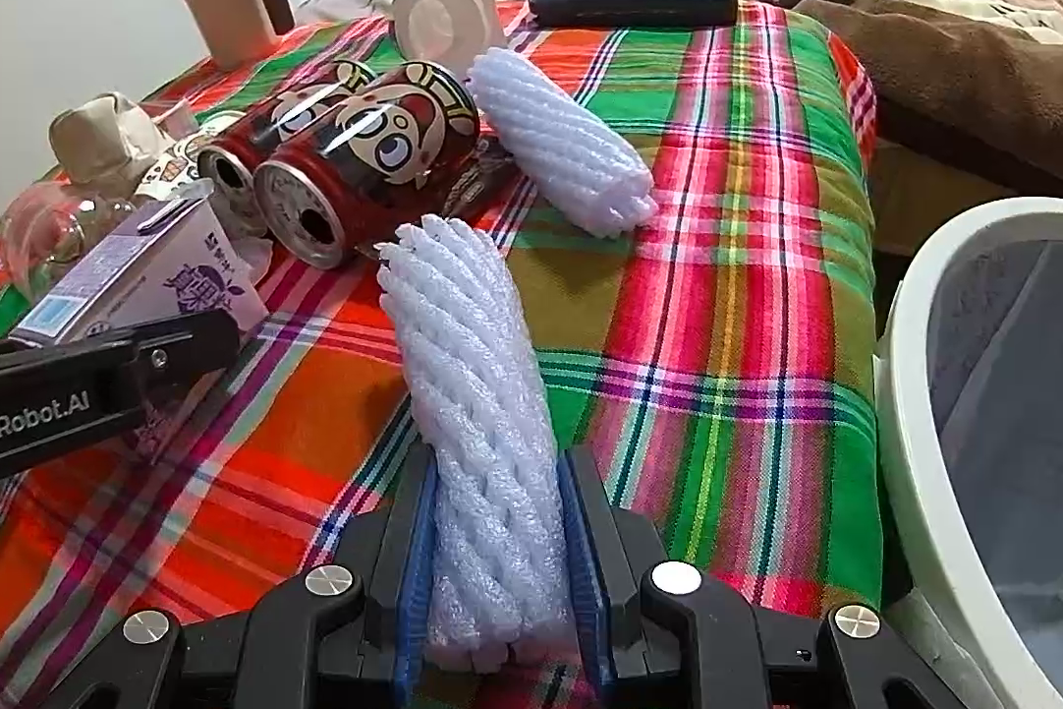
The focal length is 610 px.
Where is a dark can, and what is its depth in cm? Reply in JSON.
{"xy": [393, 157], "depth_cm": 20.8}
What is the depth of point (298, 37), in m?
0.51
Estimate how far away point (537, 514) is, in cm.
9.8
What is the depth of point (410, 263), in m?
0.15
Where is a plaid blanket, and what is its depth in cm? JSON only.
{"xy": [703, 348], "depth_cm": 16.3}
